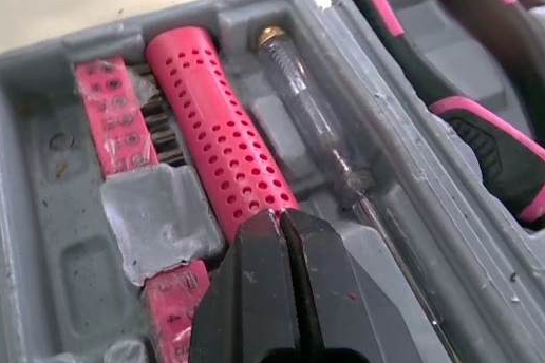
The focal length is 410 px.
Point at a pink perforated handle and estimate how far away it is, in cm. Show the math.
Pixel: (221, 147)
Edge pixels: (186, 143), (245, 112)
Apparent size = √((245 - 186)² + (143 - 112)²) = 67 px
Actual size ≈ 2.0 cm
Depth = focal length × actual size / apparent size = 410 × 2.0 / 67 = 12.2 cm
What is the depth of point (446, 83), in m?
0.132
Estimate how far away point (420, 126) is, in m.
0.122
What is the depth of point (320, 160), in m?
0.126
